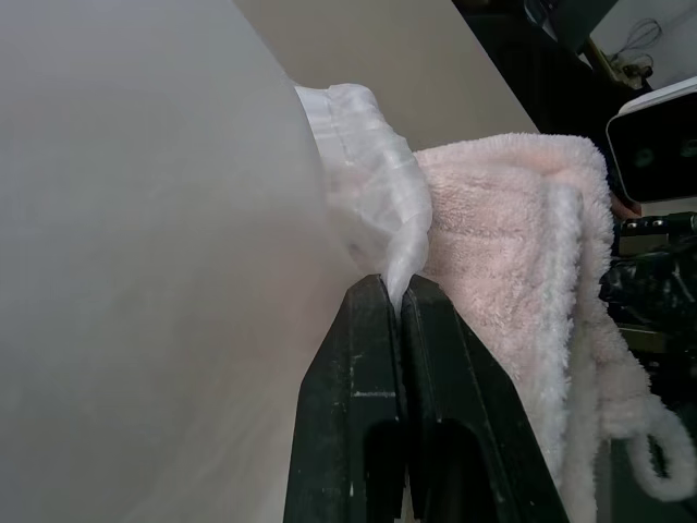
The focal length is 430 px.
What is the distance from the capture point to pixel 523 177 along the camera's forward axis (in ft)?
0.352

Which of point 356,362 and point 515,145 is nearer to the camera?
point 356,362

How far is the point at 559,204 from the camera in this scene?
4.12 inches

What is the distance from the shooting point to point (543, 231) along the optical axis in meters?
0.101

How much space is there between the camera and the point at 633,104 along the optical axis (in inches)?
6.04

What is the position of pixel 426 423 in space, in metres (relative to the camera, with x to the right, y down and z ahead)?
(0.011, 0.023, 0.062)

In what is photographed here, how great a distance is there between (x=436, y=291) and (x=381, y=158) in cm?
4.8

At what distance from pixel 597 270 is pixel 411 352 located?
68mm

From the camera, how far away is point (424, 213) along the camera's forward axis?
96 mm

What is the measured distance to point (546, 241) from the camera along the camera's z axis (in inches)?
3.94

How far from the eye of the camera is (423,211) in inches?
3.79

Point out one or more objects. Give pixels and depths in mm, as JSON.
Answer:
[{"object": "towel", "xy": [512, 274], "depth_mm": 98}]

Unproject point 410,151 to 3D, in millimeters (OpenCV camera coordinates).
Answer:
(17, -30, 113)

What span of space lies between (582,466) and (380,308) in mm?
66

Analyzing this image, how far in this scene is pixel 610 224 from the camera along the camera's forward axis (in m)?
0.111

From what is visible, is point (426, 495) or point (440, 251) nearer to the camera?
point (426, 495)
